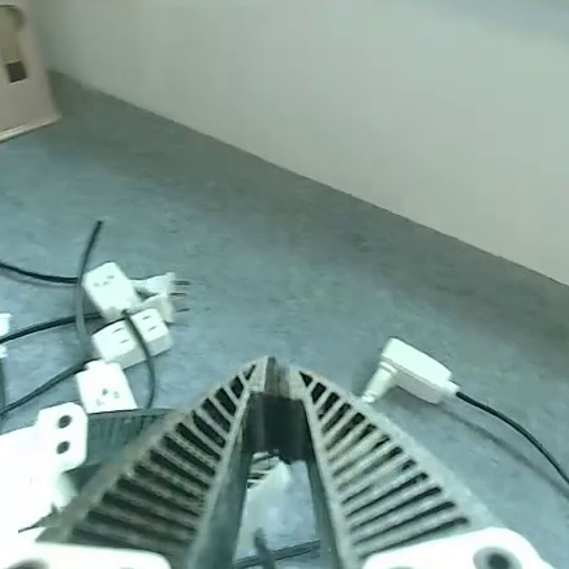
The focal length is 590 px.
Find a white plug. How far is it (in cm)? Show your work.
Location: (406, 367)
Edge pixels: (378, 369), (443, 399)
Span in pixels = sqrt((443 - 378)^2 + (399 - 369)^2) = 72 px
True span: about 5.0 cm
Distance = focal length * true span / span in pixels = 590 * 5.0 / 72 = 41.0 cm
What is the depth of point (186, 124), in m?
0.662
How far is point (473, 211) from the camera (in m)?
0.548
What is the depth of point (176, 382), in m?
0.399
